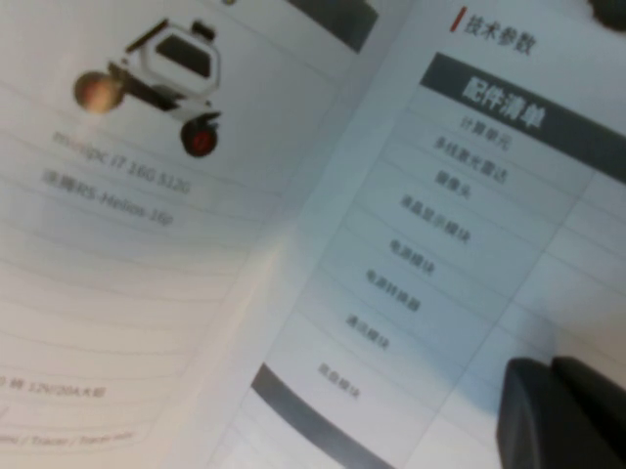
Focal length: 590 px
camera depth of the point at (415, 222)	11.9 cm.
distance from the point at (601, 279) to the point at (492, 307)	2.0 cm.
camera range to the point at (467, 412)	11.4 cm.
